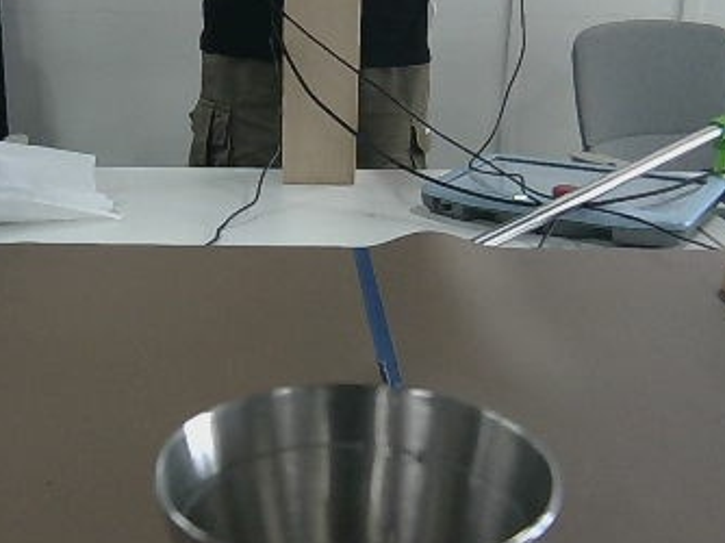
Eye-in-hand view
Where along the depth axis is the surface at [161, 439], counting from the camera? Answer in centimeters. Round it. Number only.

43

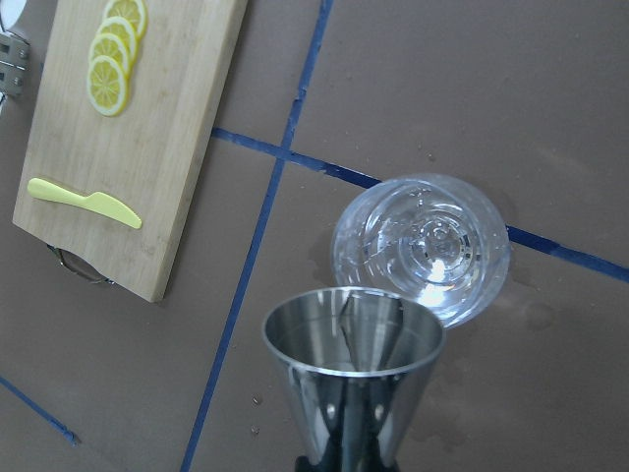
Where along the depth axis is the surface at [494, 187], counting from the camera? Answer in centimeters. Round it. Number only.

35

